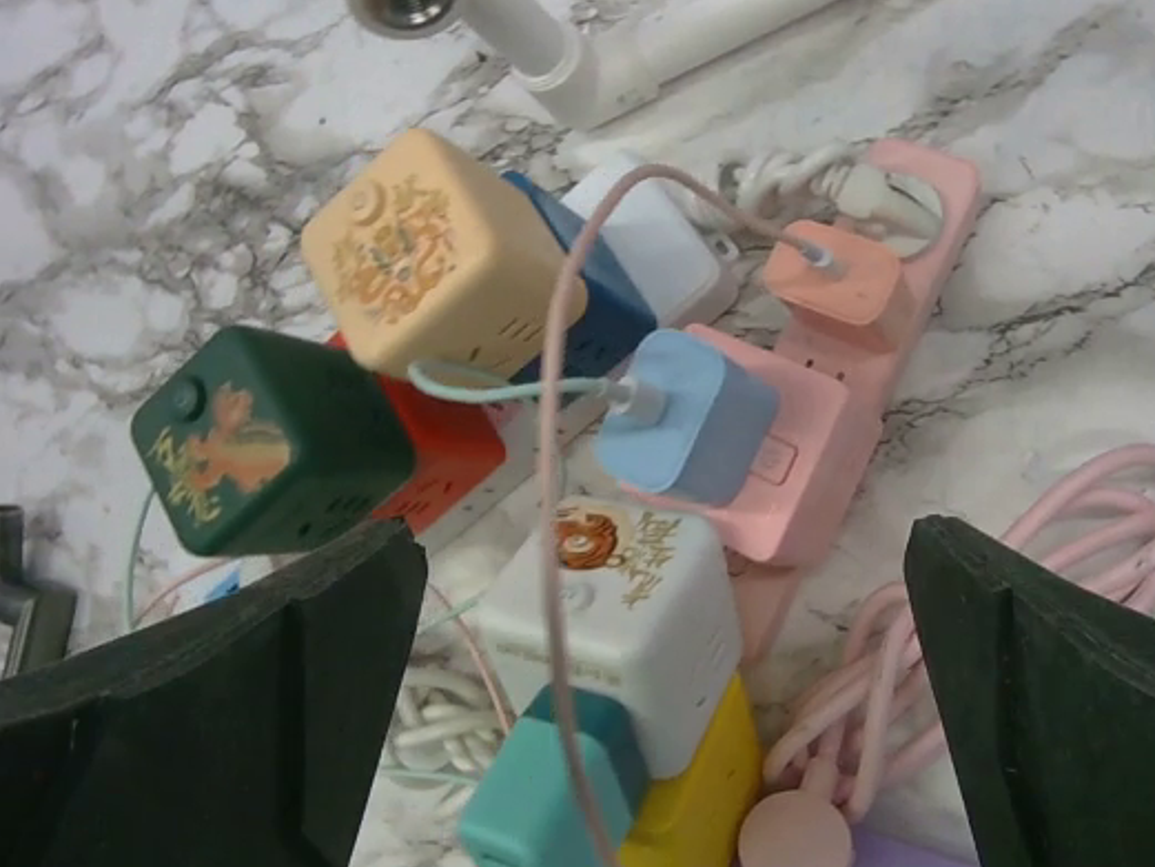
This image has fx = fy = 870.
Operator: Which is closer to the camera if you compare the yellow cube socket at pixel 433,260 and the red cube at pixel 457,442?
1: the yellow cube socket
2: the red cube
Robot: 1: the yellow cube socket
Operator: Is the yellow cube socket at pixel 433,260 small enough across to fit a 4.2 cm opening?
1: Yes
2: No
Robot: 2: No
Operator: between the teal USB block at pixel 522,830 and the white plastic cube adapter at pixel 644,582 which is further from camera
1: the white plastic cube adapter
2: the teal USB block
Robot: 1: the white plastic cube adapter
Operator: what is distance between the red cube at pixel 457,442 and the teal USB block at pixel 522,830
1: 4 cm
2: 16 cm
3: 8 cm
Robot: 2: 16 cm
